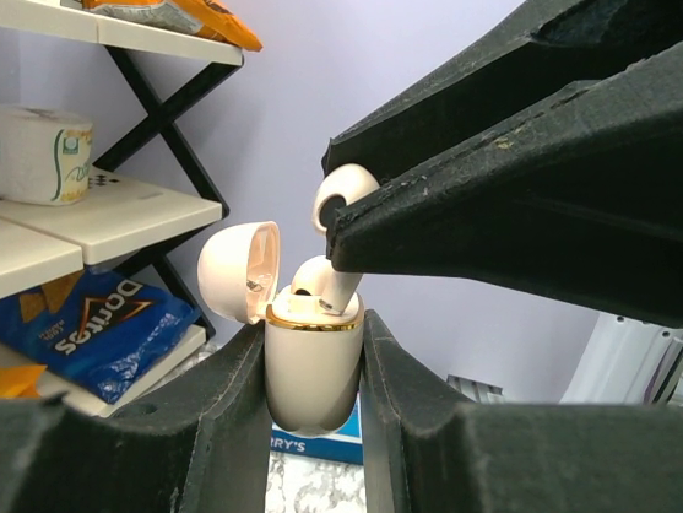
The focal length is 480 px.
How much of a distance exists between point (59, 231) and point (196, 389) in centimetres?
47.3

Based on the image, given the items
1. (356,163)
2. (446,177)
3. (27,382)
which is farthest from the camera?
(27,382)

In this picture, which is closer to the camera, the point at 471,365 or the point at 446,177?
the point at 446,177

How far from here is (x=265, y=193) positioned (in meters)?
0.728

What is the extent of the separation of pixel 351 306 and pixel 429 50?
0.614 m

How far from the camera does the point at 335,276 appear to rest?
0.104m

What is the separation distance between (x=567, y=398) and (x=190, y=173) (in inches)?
27.00

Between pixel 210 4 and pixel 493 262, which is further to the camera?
pixel 210 4

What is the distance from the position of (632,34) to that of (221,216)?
0.620m

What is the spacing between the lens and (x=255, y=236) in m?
0.137

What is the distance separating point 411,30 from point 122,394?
58.9cm

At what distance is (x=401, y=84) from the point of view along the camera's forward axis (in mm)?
664

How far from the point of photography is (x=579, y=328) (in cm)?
75.3

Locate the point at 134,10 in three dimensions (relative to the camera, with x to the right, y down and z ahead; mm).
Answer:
(-211, -251, 486)

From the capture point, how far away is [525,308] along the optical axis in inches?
29.67

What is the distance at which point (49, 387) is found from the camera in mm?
554

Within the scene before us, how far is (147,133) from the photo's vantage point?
2.222ft

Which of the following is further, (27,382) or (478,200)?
(27,382)

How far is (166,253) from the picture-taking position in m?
0.731

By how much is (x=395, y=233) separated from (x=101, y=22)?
409mm

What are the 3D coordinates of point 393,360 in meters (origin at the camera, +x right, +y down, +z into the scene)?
(0.011, 0.023, 0.106)

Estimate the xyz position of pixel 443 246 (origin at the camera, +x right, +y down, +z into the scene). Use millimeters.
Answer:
(19, -2, 92)

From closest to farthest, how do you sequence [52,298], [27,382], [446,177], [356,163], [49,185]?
1. [446,177]
2. [356,163]
3. [27,382]
4. [49,185]
5. [52,298]
